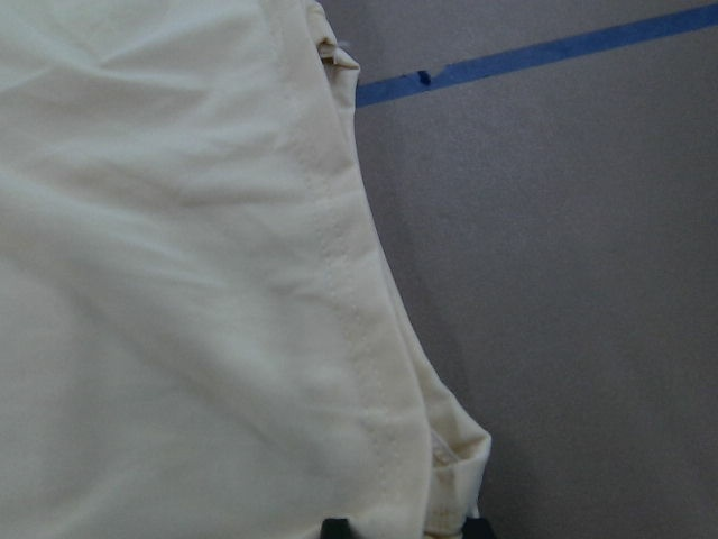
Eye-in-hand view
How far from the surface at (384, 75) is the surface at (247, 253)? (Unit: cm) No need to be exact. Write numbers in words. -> nine centimetres
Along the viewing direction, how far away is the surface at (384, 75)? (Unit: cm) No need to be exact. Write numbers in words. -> twenty-one centimetres
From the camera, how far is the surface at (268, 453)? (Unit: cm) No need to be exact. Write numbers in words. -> sixteen centimetres
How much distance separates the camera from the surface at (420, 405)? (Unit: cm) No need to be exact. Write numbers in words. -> sixteen centimetres
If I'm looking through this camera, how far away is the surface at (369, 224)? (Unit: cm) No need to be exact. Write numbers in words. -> eighteen centimetres
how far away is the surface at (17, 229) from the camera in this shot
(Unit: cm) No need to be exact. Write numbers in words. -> twenty centimetres
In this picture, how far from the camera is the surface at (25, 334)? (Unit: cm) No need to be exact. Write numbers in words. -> eighteen centimetres
